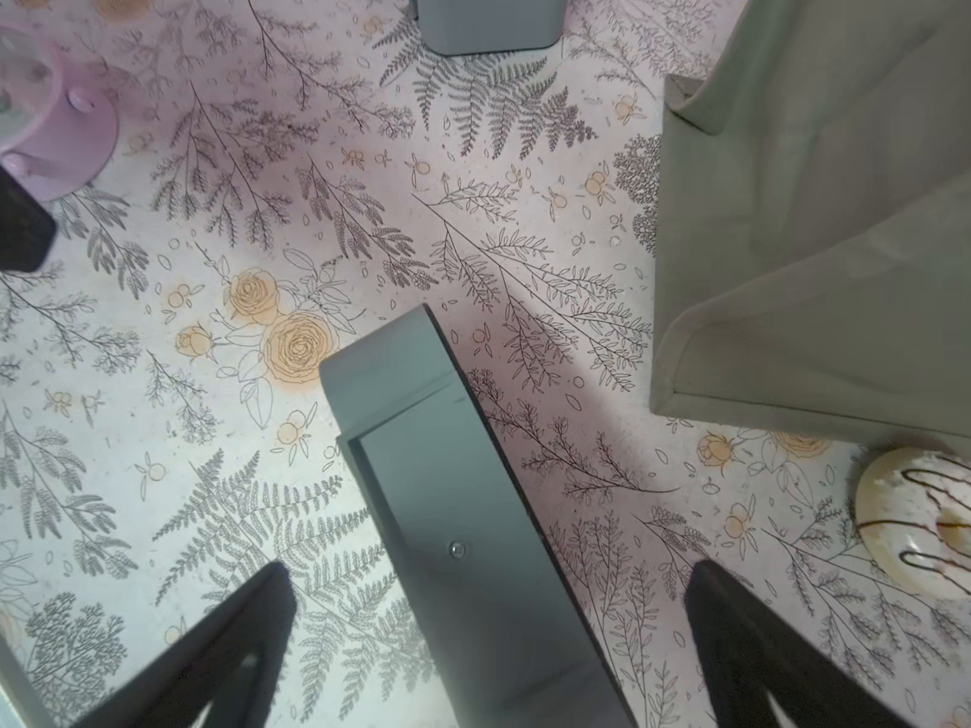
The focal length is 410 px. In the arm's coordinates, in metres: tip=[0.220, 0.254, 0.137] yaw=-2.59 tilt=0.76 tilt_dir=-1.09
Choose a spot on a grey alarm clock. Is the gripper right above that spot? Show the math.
Grey alarm clock: pixel (449, 505)
Going straight down, the gripper lands at: (486, 570)
Offset right in the picture ~ -0.011 m
Offset up in the picture ~ 0.016 m
Picture right, in the arm's axes = (cos(yaw), sin(yaw)) = (cos(-2.59), sin(-2.59)) = (-0.852, -0.524)
Picture up, in the arm's axes = (-sin(yaw), cos(yaw)) = (0.524, -0.852)
Move = offset right * picture right + offset up * picture up = -0.011 * (-0.852, -0.524) + 0.016 * (0.524, -0.852) = (0.018, -0.008) m
Target = tip + move = (0.220, 0.254) + (0.018, -0.008) = (0.238, 0.246) m
Length of the move = sqrt(0.018**2 + (-0.008)**2) = 0.01970 m
Lined up (within 0.02 m)? 0.01970 < 0.02, so yes
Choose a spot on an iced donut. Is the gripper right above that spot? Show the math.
Iced donut: pixel (940, 523)
Going straight down, the gripper lands at: (486, 570)
Offset right in the picture ~ 0.247 m
Offset up in the picture ~ 0.007 m
Picture right, in the arm's axes = (cos(yaw), sin(yaw)) = (cos(-2.59), sin(-2.59)) = (-0.852, -0.524)
Picture up, in the arm's axes = (-sin(yaw), cos(yaw)) = (0.524, -0.852)
Move = offset right * picture right + offset up * picture up = 0.247 * (-0.852, -0.524) + 0.007 * (0.524, -0.852) = (-0.207, -0.135) m
Target = tip + move = (0.220, 0.254) + (-0.207, -0.135) = (0.013, 0.119) m
Length of the move = sqrt((-0.207)**2 + (-0.135)**2) = 0.247 m
Lined up (within 0.02 m)? 0.247 >= 0.02, so no
